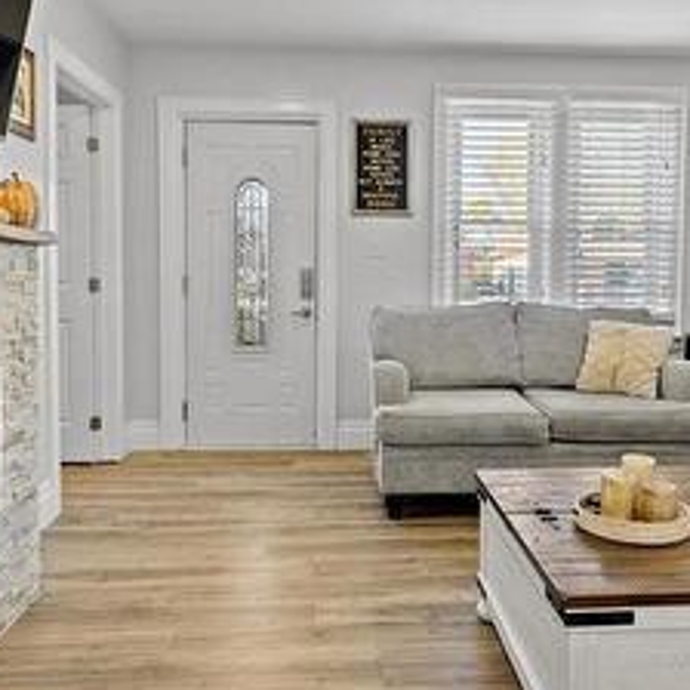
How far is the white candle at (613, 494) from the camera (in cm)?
196.7
